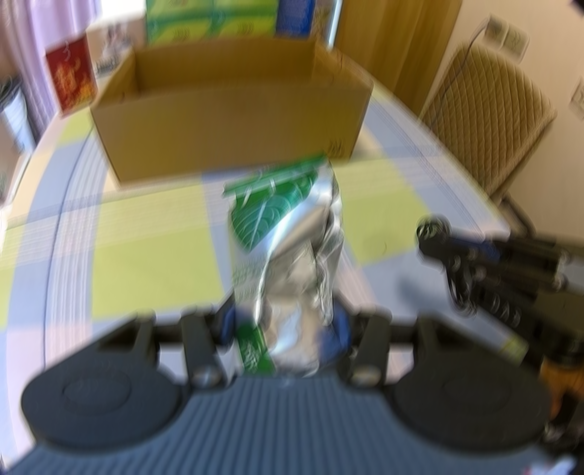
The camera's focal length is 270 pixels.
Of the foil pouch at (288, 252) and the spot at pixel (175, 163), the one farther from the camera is the spot at pixel (175, 163).
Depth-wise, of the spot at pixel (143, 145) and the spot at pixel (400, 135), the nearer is the spot at pixel (143, 145).
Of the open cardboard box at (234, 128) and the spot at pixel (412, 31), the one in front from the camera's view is the open cardboard box at (234, 128).
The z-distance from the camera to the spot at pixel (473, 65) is 60.7 centimetres.
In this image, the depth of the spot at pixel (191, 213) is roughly 30.4 centimetres.
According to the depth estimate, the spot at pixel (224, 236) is 29.0 centimetres from the camera.
